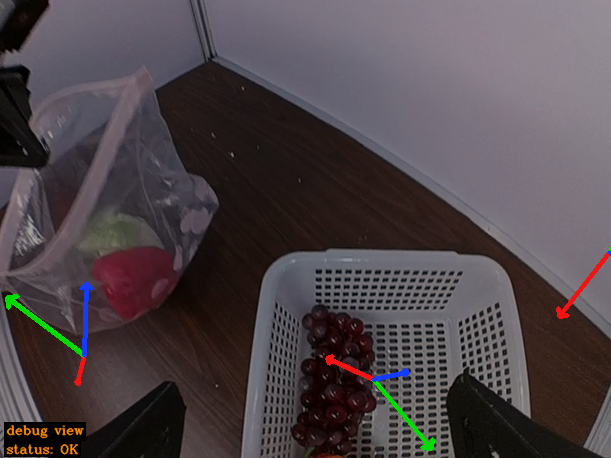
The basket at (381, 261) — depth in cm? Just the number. 32.0
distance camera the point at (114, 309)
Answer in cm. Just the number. 29.6
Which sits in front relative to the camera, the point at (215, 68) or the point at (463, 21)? point at (463, 21)
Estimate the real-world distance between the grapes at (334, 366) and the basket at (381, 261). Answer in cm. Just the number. 12.5
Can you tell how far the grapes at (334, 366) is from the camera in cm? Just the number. 32.6
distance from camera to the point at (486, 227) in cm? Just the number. 46.8
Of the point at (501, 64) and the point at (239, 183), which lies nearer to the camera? point at (501, 64)
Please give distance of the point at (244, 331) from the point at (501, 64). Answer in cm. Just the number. 46.3
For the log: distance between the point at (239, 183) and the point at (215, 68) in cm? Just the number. 40.9
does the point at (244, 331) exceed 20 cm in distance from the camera Yes
